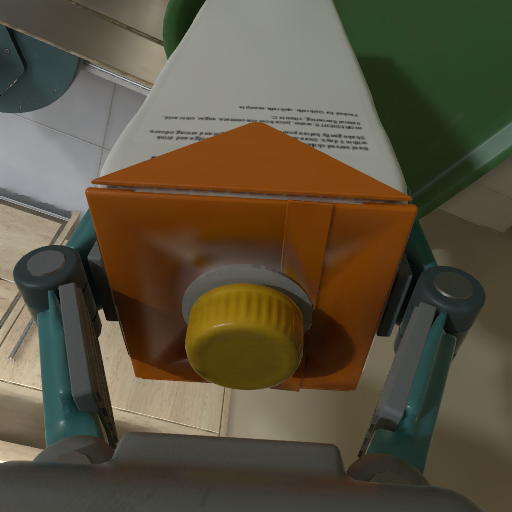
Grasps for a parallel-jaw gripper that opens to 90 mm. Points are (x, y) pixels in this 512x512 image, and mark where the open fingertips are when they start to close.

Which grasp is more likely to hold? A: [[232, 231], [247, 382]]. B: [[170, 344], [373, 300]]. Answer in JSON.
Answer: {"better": "A", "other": "blocked"}

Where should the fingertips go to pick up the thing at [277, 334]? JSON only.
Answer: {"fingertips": [[246, 209], [252, 392]]}

